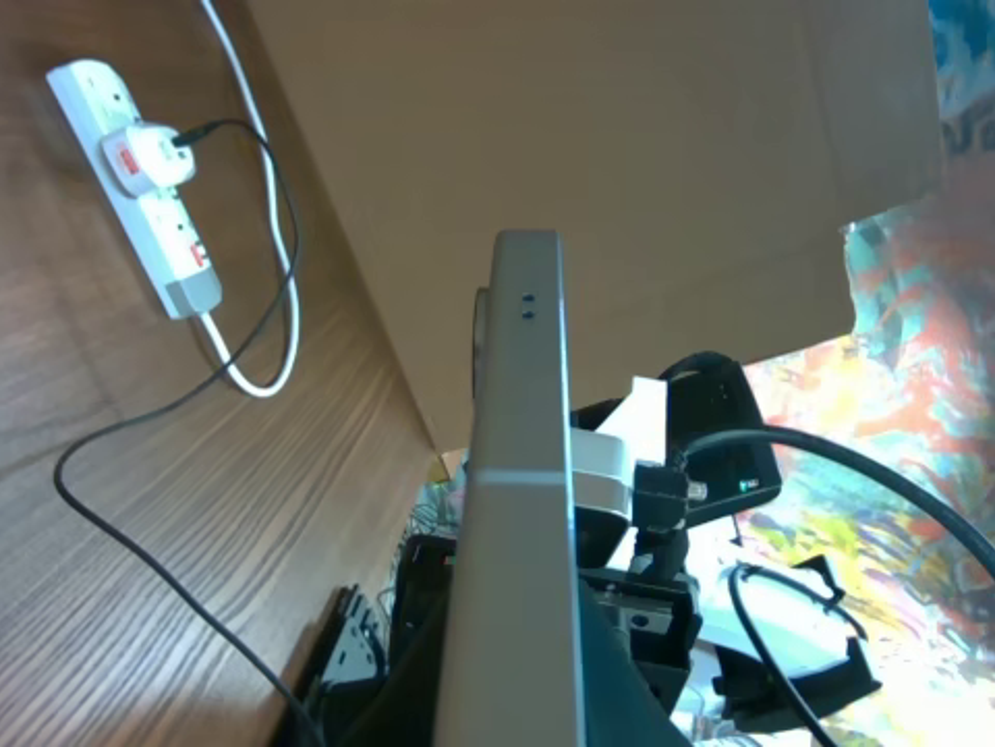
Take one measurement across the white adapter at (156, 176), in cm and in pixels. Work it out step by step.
Actual size ≈ 6.9 cm
Endpoints: (111, 200), (192, 158)
Apparent size = √((192 - 111)² + (200 - 158)²) = 91 px
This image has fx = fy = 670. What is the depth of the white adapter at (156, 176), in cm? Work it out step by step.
Distance = focal length · actual size / apparent size = 670 · 6.9 / 91 = 50.8 cm
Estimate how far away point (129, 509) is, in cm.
46.4
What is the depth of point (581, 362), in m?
1.011
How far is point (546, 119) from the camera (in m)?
0.879
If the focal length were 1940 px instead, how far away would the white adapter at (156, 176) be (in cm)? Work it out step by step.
Distance = focal length · actual size / apparent size = 1940 · 6.9 / 91 = 147.1 cm
